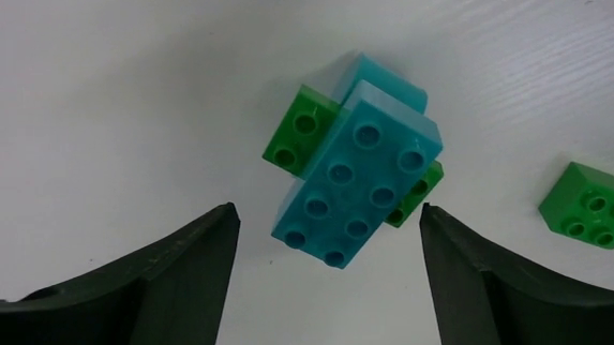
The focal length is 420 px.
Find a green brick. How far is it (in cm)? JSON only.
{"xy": [594, 206], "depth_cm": 19.5}
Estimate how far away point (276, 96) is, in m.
0.197
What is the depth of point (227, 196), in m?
0.227
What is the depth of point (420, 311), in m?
0.263
